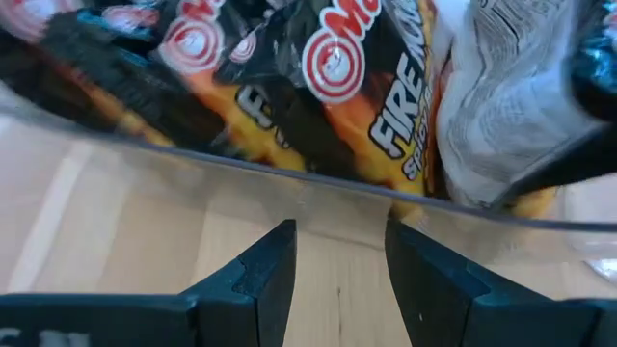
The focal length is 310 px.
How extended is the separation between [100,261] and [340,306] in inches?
5.03

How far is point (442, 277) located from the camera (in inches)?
2.64

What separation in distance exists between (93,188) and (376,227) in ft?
0.538

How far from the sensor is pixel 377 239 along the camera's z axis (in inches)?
6.57

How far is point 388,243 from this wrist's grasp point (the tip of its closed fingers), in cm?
1.7

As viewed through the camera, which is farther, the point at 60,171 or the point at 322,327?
the point at 60,171

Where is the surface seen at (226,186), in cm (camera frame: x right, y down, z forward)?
(-4.9, 0.6, 18.0)

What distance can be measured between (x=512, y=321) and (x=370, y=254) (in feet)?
0.388

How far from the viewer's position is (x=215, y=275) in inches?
2.60

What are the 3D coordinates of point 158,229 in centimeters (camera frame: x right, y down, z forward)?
(-8.4, 2.9, 17.1)

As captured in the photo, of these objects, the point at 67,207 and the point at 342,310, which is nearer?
the point at 342,310

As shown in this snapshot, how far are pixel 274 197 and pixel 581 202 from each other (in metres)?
0.175

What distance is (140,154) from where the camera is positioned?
0.616 feet

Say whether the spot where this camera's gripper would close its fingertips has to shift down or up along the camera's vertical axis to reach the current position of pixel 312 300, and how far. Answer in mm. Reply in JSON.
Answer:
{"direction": "down", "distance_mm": 42}

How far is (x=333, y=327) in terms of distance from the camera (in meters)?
0.150

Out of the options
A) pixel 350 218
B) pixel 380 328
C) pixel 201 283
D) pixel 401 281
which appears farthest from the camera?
pixel 350 218

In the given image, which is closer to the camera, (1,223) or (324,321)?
(324,321)

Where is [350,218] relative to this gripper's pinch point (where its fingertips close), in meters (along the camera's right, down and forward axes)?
(0.011, 0.004, 0.061)

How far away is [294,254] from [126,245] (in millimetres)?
119

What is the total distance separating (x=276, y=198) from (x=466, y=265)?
0.119m

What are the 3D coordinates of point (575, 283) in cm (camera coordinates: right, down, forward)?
(13.4, 5.5, 15.7)

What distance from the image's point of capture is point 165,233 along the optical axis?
0.170 meters

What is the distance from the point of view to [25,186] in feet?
0.595

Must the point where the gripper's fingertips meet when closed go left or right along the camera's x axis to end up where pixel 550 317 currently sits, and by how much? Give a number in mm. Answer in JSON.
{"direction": "right", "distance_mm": 22}

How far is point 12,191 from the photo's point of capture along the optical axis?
0.590 ft

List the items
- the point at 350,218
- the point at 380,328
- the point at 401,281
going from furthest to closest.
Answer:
the point at 350,218
the point at 380,328
the point at 401,281

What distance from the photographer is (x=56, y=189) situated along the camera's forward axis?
18.0 cm
